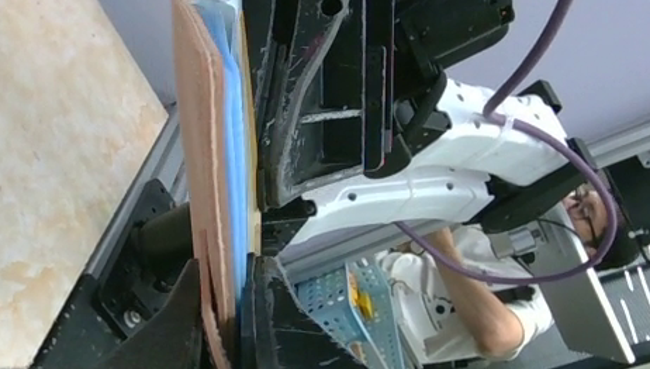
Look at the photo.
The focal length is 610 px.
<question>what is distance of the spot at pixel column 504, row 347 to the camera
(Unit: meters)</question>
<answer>1.462 m.</answer>
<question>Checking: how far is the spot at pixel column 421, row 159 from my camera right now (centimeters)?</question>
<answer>46.1 cm.</answer>
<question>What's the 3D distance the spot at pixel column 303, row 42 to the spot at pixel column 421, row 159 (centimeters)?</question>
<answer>25.8 cm.</answer>
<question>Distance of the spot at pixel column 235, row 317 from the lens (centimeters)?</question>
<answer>11.3 cm.</answer>
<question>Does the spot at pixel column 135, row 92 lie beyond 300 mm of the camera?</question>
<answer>Yes.</answer>
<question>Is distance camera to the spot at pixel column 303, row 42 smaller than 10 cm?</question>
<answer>No.</answer>
